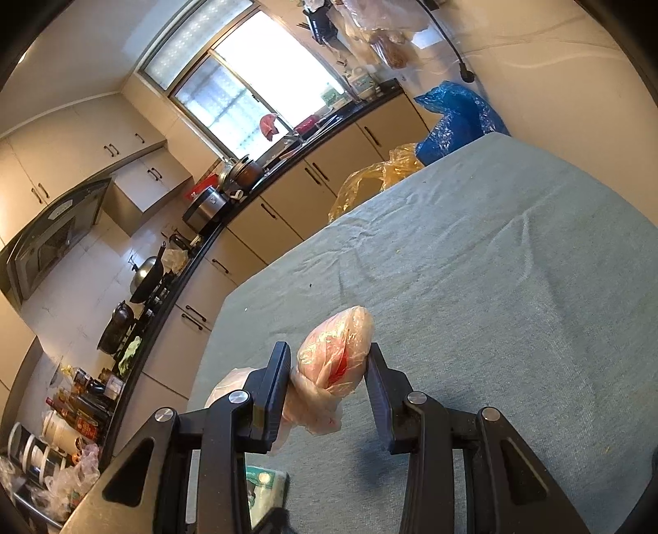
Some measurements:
(1) Distance of point (142, 327) from camera < 200 cm? Answer yes or no.
Solution: Yes.
(2) Does point (539, 302) appear deeper in the image than the crumpled pink plastic bag seen at (335, 361)? Answer yes or no.
Solution: Yes.
(3) Tell me the distance from the viewpoint to point (195, 307). [centimetres]
Solution: Depth: 116.2 cm.
(4) Work out how far point (346, 82) is from the camera's viewpoint. [centimetres]
Solution: That's 132.1 cm.
(5) Which is farther from the spot the photo was taken from, point (525, 172) or point (211, 286)?
Solution: My answer is point (211, 286).
(6) From the viewpoint of this shot, is point (215, 237) under 60 cm away? Answer yes or no.
Solution: No.
(7) Any idea how far the crumpled pink plastic bag seen at (335, 361) is from point (195, 307) in centimetres?
Solution: Approximately 124.9 cm.
(8) Say how far point (525, 172) is from point (346, 82). [centimetres]
Solution: They're about 165.8 cm apart.
